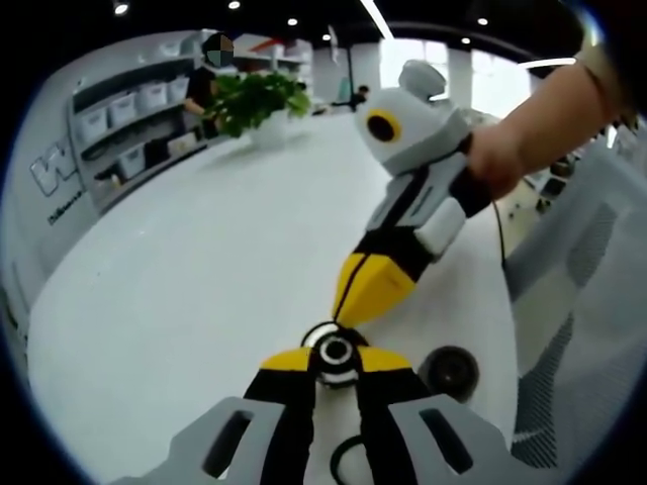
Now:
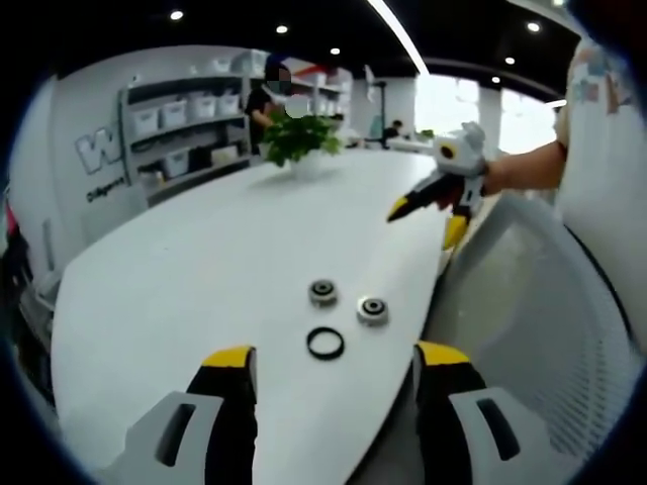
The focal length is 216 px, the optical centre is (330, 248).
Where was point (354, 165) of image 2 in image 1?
[324, 128]
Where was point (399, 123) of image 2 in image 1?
[366, 89]
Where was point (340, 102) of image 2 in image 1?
[301, 72]
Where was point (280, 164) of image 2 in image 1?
[237, 134]
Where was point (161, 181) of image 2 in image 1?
[117, 185]
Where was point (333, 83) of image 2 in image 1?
[292, 54]
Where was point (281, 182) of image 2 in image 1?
[241, 156]
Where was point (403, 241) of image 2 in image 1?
hidden
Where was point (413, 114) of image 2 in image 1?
[379, 80]
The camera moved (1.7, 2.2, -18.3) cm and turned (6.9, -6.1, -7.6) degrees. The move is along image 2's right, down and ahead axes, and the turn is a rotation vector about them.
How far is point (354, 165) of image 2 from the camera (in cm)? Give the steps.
Same point in image 1: (324, 128)
Lens distortion: too large to triangulate
Depth by eye ≈ 112.9 cm
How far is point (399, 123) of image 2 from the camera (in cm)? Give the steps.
Same point in image 1: (366, 89)
Lens distortion: too large to triangulate
Depth by eye ≈ 386.9 cm
